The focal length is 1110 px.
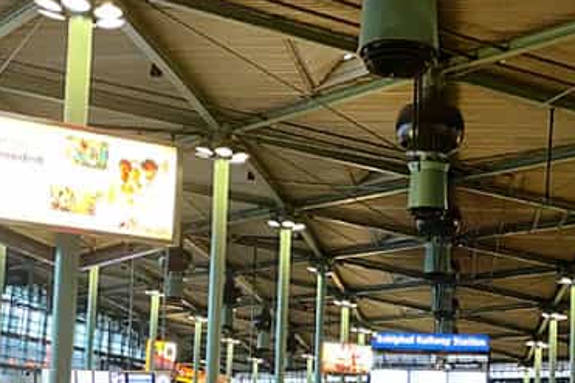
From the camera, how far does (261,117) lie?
76.9ft

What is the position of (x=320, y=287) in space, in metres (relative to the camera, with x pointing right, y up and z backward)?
(1.10, -3.23, -37.12)

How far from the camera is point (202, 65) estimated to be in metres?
20.8

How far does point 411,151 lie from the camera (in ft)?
55.3

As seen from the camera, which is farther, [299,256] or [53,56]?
[299,256]

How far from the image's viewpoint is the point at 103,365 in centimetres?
6902

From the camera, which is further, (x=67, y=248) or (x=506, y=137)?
(x=506, y=137)

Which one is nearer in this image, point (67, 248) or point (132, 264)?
point (67, 248)

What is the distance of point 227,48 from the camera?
1967cm

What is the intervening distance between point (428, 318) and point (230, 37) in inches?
1537

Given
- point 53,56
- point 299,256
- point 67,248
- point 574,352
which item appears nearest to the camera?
point 67,248

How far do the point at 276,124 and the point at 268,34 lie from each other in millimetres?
5387

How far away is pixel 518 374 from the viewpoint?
7467 cm

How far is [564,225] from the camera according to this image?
2982cm

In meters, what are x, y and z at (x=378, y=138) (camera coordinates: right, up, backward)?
(2.05, 1.17, -24.71)

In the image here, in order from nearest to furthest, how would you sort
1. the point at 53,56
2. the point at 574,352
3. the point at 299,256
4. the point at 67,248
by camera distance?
the point at 67,248
the point at 53,56
the point at 574,352
the point at 299,256

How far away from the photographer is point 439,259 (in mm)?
24847

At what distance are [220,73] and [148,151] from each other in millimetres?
6252

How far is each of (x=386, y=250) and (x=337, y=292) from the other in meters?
12.0

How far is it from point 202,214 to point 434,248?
36.1 feet

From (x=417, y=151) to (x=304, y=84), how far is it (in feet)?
16.4

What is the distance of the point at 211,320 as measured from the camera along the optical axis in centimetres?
2333

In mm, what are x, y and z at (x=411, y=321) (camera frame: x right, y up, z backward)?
(6502, -6826, -57471)
